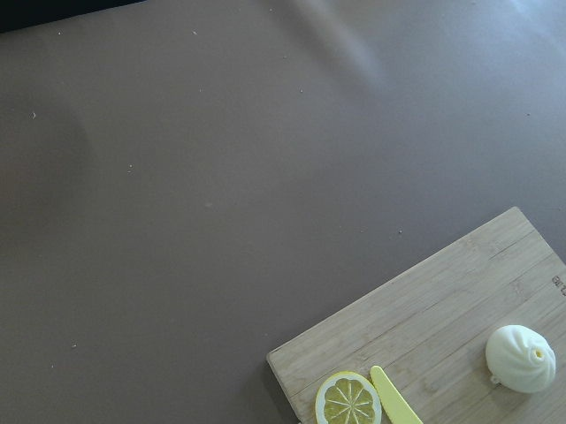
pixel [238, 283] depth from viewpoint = 400 mm.
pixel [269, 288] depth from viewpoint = 403 mm.
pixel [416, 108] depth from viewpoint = 532 mm.
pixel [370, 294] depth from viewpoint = 400 mm.
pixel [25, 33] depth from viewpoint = 490 mm.
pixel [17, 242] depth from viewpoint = 385 mm.
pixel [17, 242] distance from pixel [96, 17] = 306 mm.
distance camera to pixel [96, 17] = 517 mm.
